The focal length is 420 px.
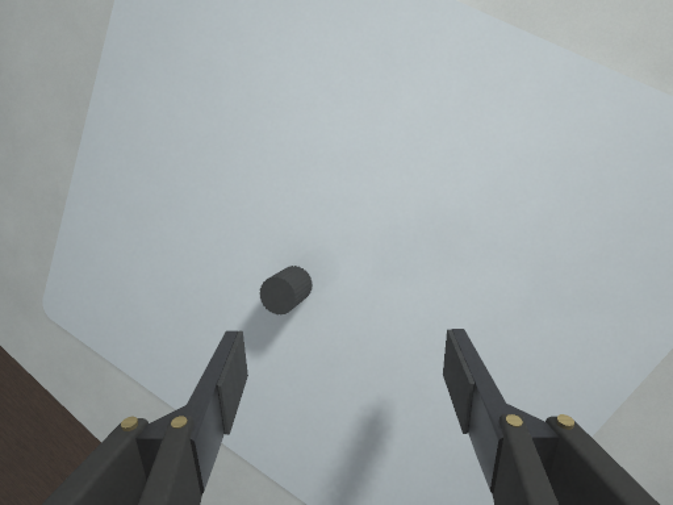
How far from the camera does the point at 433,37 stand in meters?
0.192

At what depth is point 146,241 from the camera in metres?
0.268

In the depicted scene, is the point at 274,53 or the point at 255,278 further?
the point at 255,278

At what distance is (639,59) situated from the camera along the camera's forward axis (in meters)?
0.171

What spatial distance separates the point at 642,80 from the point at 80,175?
0.308 metres

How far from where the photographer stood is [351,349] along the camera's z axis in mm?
239

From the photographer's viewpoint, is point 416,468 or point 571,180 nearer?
point 571,180

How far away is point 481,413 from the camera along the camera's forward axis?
5.44 inches

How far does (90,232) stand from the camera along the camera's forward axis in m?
0.282

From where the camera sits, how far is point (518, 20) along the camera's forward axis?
0.593 feet

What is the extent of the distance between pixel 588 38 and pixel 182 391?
0.298 metres

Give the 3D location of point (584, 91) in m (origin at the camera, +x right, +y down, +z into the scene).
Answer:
(0.104, -0.068, 0.178)

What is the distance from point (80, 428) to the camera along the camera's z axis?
1612 mm

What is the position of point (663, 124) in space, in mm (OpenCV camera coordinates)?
(133, -52, 172)

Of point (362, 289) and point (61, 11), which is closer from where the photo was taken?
point (362, 289)

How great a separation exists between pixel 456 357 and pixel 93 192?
24.5 cm

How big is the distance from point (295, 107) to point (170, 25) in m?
0.086
